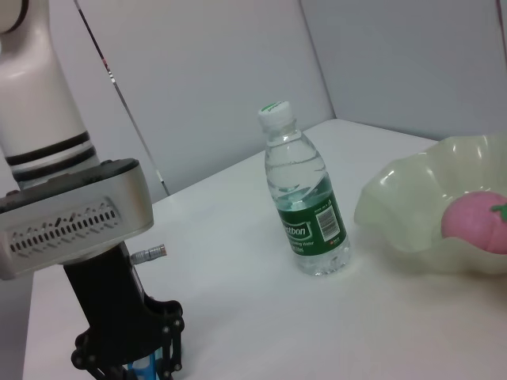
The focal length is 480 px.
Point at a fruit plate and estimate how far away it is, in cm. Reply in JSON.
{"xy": [404, 202], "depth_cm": 51.8}
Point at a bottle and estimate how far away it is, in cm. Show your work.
Position in the image: (299, 186)
Edges: (272, 103), (329, 273)
Size in the image = √((329 - 272)² + (273 - 103)²) = 179 px
Real size ≈ 18.3 cm
Depth = focal length × real size / size in the image = 480 × 18.3 / 179 = 49.1 cm
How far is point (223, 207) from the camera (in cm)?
73.8
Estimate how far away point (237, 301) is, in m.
0.506
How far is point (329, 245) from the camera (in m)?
0.473
